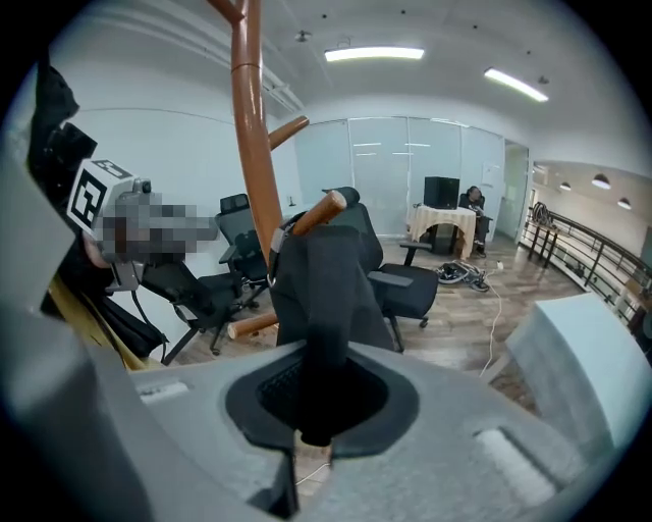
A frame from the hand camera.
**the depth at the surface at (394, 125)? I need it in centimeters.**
Approx. 206.3 centimeters.

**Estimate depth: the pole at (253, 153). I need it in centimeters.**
Approx. 11.5 centimeters.

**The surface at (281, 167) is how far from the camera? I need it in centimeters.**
Approx. 267.5 centimeters.

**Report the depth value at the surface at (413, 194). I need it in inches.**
Approx. 101.4 inches.

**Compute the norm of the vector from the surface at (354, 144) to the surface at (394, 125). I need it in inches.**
Approx. 32.3 inches.

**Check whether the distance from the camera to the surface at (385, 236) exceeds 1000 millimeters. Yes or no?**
Yes.

